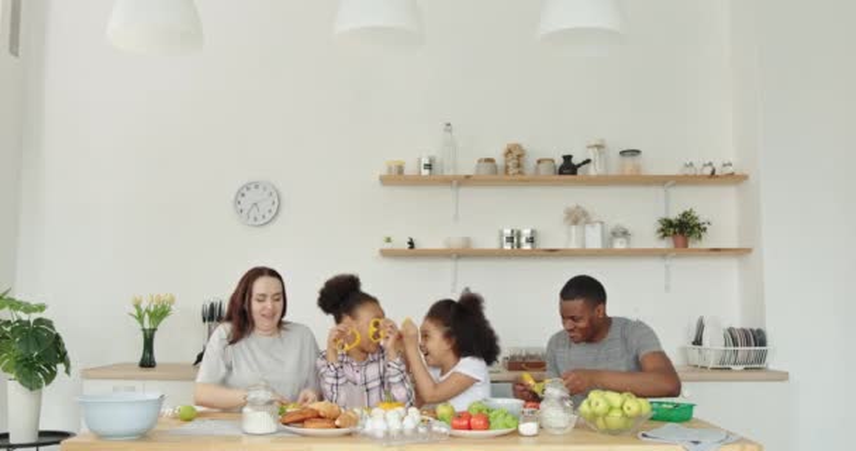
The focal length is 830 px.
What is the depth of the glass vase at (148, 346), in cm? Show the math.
Endpoints: (147, 328), (147, 368)
Physical size: about 20.3 cm
Size in pixels = 368 - 328 = 40 px
Depth = focal length * physical size / size in pixels = 830 * 20.3 / 40 = 421.2 cm
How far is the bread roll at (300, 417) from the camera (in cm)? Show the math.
Endpoints: (280, 420), (318, 412)
Physical size: about 10.2 cm
Size in pixels = sqrt((318 - 280)^2 + (420 - 412)^2) = 39 px
Depth = focal length * physical size / size in pixels = 830 * 10.2 / 39 = 217.1 cm
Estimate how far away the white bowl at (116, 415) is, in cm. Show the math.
Endpoints: (81, 411), (161, 411)
Physical size: about 19.5 cm
Size in pixels = 161 - 81 = 80 px
Depth = focal length * physical size / size in pixels = 830 * 19.5 / 80 = 202.3 cm
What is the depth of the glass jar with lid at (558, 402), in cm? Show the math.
Endpoints: (558, 378), (558, 434)
Physical size: about 14.3 cm
Size in pixels = 434 - 378 = 56 px
Depth = focal length * physical size / size in pixels = 830 * 14.3 / 56 = 211.9 cm
